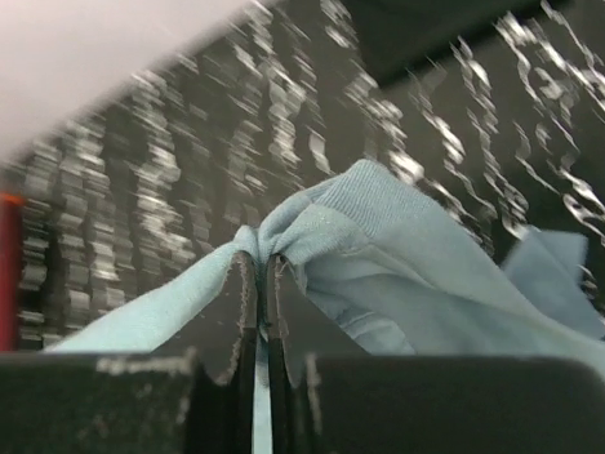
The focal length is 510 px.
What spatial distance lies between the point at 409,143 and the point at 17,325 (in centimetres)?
62.6

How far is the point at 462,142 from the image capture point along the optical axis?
53.6 cm

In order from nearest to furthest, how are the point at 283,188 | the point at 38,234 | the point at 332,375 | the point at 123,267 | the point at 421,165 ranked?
the point at 332,375 < the point at 421,165 < the point at 283,188 < the point at 123,267 < the point at 38,234

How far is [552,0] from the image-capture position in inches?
21.14

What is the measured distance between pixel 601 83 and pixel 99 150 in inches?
27.11

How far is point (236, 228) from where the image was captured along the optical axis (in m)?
0.627

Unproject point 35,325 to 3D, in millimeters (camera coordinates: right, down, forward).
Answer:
(-404, 149, 742)

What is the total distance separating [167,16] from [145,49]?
0.075 m

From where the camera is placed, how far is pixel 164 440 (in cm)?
3.2

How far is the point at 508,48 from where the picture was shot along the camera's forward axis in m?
0.545

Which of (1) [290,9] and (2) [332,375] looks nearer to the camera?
(2) [332,375]

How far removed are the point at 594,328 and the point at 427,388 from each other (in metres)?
0.472

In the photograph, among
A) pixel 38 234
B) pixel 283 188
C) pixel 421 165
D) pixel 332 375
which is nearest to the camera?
pixel 332 375

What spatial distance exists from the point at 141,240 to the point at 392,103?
38.5 cm

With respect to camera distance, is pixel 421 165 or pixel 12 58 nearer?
pixel 421 165

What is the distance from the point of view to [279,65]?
681mm

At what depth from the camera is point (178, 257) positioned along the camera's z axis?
0.659 meters

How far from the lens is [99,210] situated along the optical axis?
2.471 ft

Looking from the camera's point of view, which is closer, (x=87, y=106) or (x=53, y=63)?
(x=53, y=63)

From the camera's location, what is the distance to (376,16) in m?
0.621

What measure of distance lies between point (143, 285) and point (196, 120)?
24.6cm

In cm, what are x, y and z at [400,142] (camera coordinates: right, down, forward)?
(10.8, -9.5, 56.8)

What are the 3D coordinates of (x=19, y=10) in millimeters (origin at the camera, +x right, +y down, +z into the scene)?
(-383, -293, 643)
